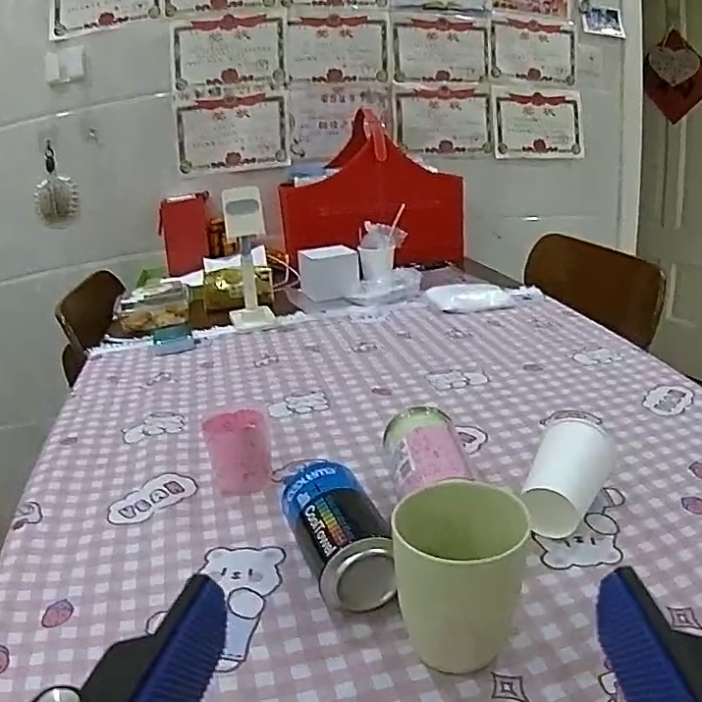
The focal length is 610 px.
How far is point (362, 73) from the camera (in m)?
1.340
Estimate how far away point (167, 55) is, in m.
1.171
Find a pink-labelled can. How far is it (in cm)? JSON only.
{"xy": [424, 447], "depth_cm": 49.4}
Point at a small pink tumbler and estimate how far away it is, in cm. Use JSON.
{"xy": [236, 450], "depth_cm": 52.9}
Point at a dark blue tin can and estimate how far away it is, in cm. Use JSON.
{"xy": [337, 532], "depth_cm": 40.0}
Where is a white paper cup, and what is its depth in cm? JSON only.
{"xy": [566, 473], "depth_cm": 47.4}
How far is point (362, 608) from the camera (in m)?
0.407
